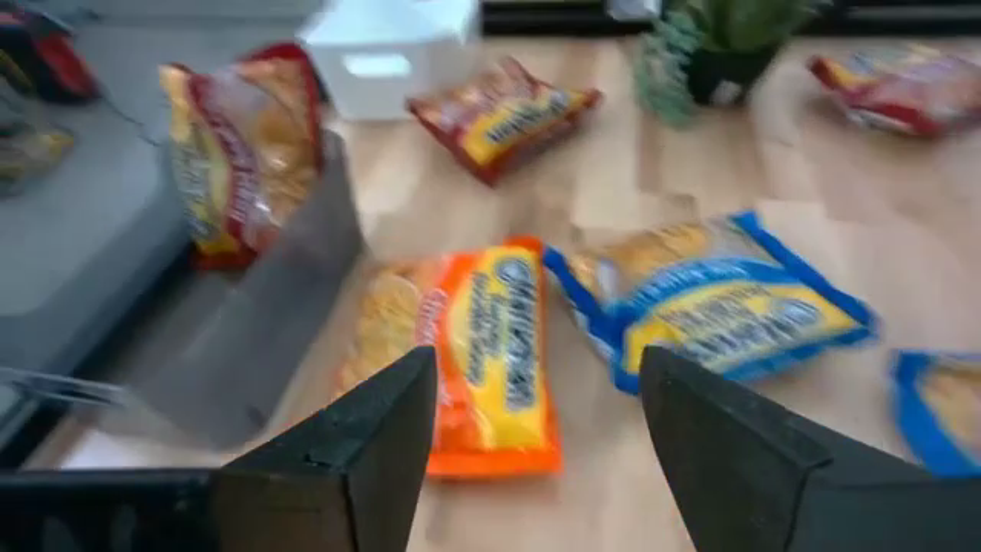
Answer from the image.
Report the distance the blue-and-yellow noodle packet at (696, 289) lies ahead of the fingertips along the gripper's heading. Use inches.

approximately 6.3 in

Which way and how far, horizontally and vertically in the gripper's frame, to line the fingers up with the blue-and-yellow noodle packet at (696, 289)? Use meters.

right 0.101 m, down 0.042 m

